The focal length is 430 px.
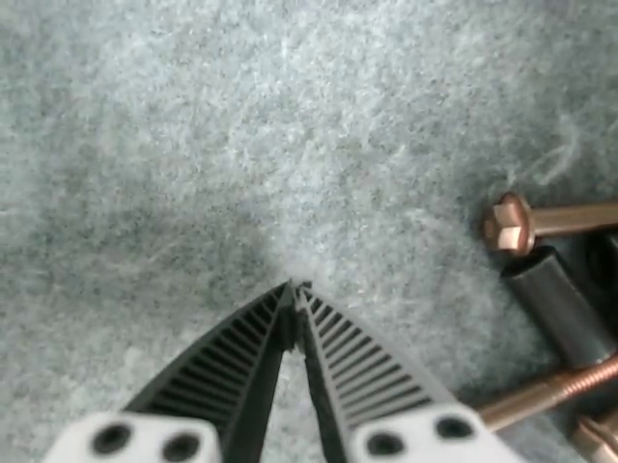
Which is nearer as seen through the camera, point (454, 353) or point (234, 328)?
point (234, 328)

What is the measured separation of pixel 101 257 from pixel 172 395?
80mm

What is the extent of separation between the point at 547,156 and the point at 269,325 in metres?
0.103

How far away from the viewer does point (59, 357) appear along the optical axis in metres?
0.151

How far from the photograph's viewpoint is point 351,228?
0.144 metres

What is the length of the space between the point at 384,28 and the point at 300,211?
0.066 m

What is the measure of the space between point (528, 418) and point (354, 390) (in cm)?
8.6

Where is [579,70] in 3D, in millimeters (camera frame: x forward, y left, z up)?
(139, -87, 52)

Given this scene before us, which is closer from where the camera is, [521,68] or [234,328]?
[234,328]

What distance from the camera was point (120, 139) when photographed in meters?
0.149

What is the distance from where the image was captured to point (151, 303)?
0.488 ft

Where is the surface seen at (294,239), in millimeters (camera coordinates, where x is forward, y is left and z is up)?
(145, 4, -2)

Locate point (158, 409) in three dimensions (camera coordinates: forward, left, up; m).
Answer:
(0.084, 0.029, -0.034)

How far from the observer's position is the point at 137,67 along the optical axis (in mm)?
149

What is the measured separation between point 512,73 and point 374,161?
0.052 metres

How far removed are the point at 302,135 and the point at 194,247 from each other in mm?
53

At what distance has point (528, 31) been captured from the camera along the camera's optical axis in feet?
0.461

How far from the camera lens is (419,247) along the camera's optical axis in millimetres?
143

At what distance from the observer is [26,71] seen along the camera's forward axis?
0.498 ft

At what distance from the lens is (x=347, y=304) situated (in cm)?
14.4

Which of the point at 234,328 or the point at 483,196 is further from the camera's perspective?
the point at 483,196
